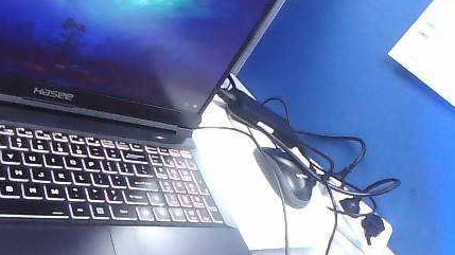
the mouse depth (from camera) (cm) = 63.8
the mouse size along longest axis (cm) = 10.3
